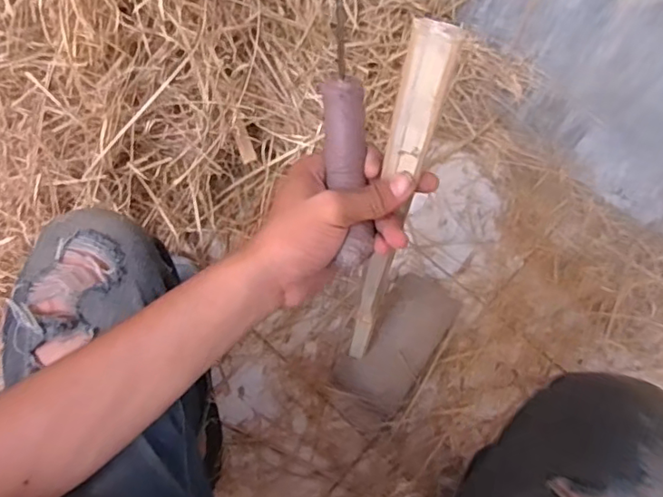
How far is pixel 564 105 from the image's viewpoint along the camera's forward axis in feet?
3.183

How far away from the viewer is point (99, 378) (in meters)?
0.362

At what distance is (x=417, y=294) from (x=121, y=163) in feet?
1.596

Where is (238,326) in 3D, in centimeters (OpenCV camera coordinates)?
(-6.4, 5.4, 39.1)

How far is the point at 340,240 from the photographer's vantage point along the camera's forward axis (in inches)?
14.91

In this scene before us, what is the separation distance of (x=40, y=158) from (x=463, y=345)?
676 millimetres

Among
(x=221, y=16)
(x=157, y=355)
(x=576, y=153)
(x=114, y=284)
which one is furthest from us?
(x=576, y=153)

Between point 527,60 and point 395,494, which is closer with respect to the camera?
point 395,494

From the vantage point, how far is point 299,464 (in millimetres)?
868

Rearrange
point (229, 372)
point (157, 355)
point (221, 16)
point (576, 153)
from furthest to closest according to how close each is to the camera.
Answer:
point (576, 153) → point (229, 372) → point (221, 16) → point (157, 355)

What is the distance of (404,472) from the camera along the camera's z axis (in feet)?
2.800

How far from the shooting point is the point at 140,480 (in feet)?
1.450

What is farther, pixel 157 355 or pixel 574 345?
pixel 574 345

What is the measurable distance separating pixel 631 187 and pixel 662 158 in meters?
0.089

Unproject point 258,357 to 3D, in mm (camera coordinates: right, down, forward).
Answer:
(-117, 176, 916)

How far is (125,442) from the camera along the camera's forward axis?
389 mm

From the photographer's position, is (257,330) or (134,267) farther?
(257,330)

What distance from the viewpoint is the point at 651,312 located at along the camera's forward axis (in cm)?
96.0

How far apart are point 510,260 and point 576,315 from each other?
0.135m

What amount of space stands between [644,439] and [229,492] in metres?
0.616

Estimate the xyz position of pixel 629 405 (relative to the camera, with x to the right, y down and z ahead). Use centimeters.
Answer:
(20.0, 10.6, 40.0)

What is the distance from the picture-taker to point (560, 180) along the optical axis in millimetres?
1066

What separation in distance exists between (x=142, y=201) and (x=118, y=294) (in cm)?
47.9
